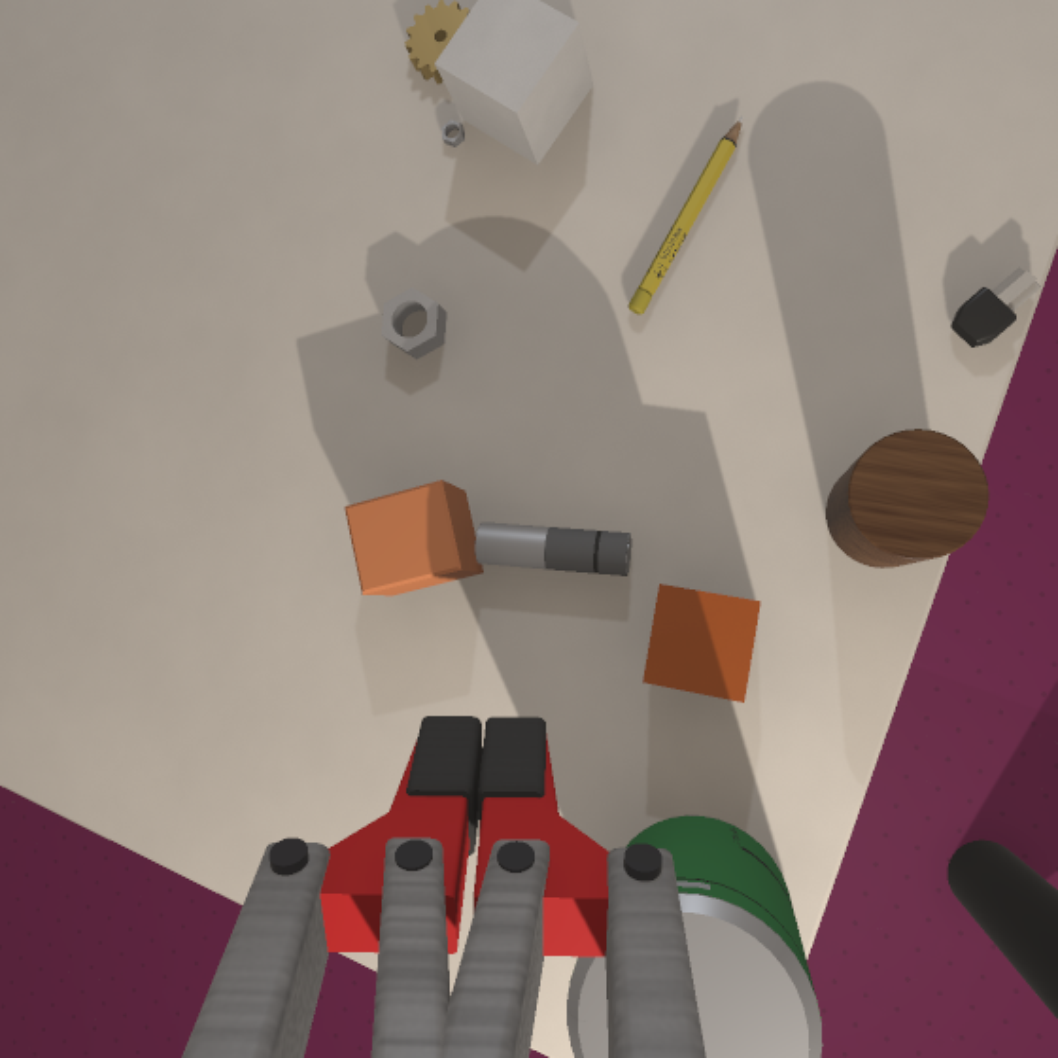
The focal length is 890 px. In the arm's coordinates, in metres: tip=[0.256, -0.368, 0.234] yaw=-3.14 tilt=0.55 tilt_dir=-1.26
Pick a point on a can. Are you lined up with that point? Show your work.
Can: pixel (724, 949)
Where the gripper would land: (632, 657)
Error right in the image ≈ 0.037 m
Error up in the image ≈ -0.077 m
Image right, in the arm's axes = (cos(yaw), sin(yaw)) = (cos(-3.14), sin(-3.14)) = (-1.000, -0.002)
Image up, in the arm's axes = (-sin(yaw), cos(yaw)) = (0.002, -1.000)
Move = error right * image right + error up * image up = 0.037 * (-1.000, -0.002) + (-0.077) * (0.002, -1.000) = (-0.037, 0.077) m
New position = tip + move = (0.256, -0.368) + (-0.037, 0.077) = (0.219, -0.291) m
Distance to move = sqrt((-0.037)^2 + 0.077^2) = 0.085 m
Lined up (within 0.02 m)? 0.085 >= 0.02, so no
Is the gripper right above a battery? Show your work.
Battery: pixel (554, 548)
Where the gripper would land: (632, 657)
Error right in the image ≈ -0.031 m
Error up in the image ≈ 0.045 m
Image right, in the arm's axes = (cos(yaw), sin(yaw)) = (cos(-3.14), sin(-3.14)) = (-1.000, -0.002)
Image up, in the arm's axes = (-sin(yaw), cos(yaw)) = (0.002, -1.000)
Move = error right * image right + error up * image up = -0.031 * (-1.000, -0.002) + 0.045 * (0.002, -1.000) = (0.031, -0.045) m
New position = tip + move = (0.256, -0.368) + (0.031, -0.045) = (0.287, -0.413) m
Distance to move = sqrt(0.031^2 + (-0.045)^2) = 0.055 m
Lined up (within 0.02 m)? 0.055 >= 0.02, so no
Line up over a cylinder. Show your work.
Cylinder: pixel (907, 499)
Where the gripper would land: (632, 657)
Error right in the image ≈ 0.099 m
Error up in the image ≈ 0.059 m
Image right, in the arm's axes = (cos(yaw), sin(yaw)) = (cos(-3.14), sin(-3.14)) = (-1.000, -0.002)
Image up, in the arm's axes = (-sin(yaw), cos(yaw)) = (0.002, -1.000)
Move = error right * image right + error up * image up = 0.099 * (-1.000, -0.002) + 0.059 * (0.002, -1.000) = (-0.099, -0.059) m
New position = tip + move = (0.256, -0.368) + (-0.099, -0.059) = (0.157, -0.427) m
Distance to move = sqrt((-0.099)^2 + (-0.059)^2) = 0.115 m
Lined up before moving (within 0.02 m)? 0.115 >= 0.02, so no
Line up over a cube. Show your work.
Cube: pixel (701, 643)
Where the gripper would land: (632, 657)
Error right in the image ≈ 0.030 m
Error up in the image ≈ 0.008 m
Image right, in the arm's axes = (cos(yaw), sin(yaw)) = (cos(-3.14), sin(-3.14)) = (-1.000, -0.002)
Image up, in the arm's axes = (-sin(yaw), cos(yaw)) = (0.002, -1.000)
Move = error right * image right + error up * image up = 0.030 * (-1.000, -0.002) + 0.008 * (0.002, -1.000) = (-0.030, -0.008) m
New position = tip + move = (0.256, -0.368) + (-0.030, -0.008) = (0.226, -0.376) m
Distance to move = sqrt((-0.030)^2 + (-0.008)^2) = 0.031 m
Lined up before moving (within 0.02 m)? 0.031 >= 0.02, so no
